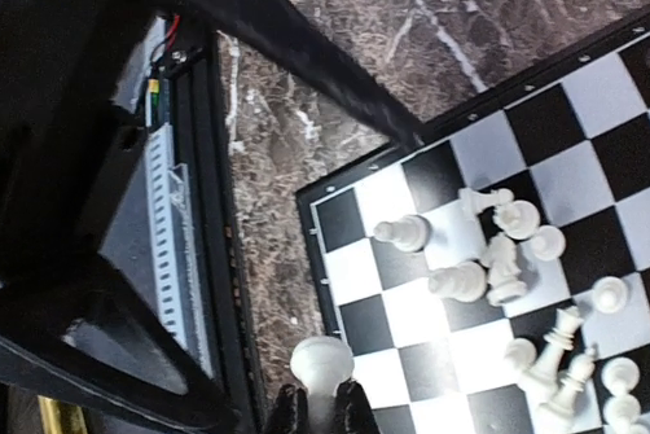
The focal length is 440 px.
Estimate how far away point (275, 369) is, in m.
0.29
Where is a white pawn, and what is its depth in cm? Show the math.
Position in the image: (409, 233)
Endpoints: (402, 217), (402, 250)
Apparent size = 250 - 217 = 33 px
True size ≈ 1.7 cm
Depth = focal length × true size / apparent size = 440 × 1.7 / 33 = 22.7 cm
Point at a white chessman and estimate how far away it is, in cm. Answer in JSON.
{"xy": [539, 382], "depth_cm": 15.7}
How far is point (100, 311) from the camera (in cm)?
12.6
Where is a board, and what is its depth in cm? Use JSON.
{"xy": [582, 131], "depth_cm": 17.8}
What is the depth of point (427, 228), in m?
0.22
